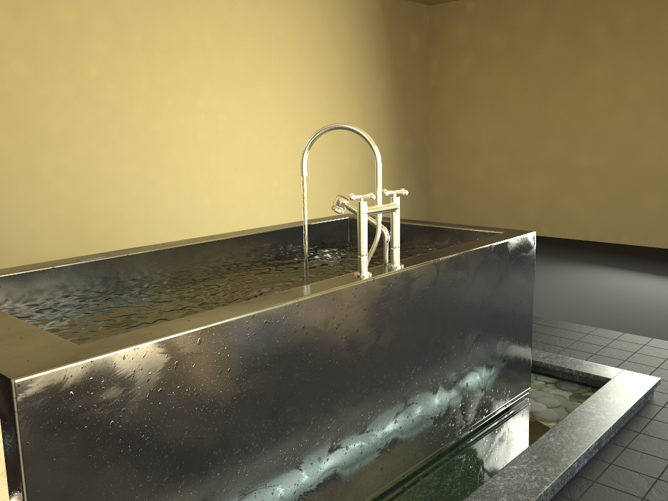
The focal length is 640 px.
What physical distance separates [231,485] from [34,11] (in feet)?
12.9

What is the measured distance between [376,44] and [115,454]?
629 centimetres

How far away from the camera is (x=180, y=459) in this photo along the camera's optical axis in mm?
1454

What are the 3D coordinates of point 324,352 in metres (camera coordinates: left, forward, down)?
(0.03, 1.78, 0.29)

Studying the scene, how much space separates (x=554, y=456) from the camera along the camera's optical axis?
217 cm

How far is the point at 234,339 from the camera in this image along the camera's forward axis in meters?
1.53

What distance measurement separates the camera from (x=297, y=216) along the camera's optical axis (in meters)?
6.34

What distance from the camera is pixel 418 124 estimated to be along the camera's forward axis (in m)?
7.67

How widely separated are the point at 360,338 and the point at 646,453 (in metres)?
1.25

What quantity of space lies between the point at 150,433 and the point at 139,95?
405 centimetres

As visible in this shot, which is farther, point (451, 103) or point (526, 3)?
point (451, 103)

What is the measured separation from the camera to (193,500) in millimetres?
1497

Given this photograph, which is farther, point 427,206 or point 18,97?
point 427,206

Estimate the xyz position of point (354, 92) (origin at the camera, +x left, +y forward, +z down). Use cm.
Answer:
(-22, 677, -169)

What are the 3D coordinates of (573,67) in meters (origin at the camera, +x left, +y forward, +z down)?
(-2.48, 6.54, -1.90)

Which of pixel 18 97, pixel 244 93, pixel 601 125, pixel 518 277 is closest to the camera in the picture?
pixel 518 277

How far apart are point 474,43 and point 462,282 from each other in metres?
5.67

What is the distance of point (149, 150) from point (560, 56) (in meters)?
4.32

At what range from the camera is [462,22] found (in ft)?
24.0

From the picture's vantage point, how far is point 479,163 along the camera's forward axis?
7.45m

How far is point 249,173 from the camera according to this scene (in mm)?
5833

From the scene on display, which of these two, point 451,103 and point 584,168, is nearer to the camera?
point 584,168

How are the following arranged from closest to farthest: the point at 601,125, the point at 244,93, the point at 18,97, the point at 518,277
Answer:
the point at 518,277
the point at 18,97
the point at 244,93
the point at 601,125
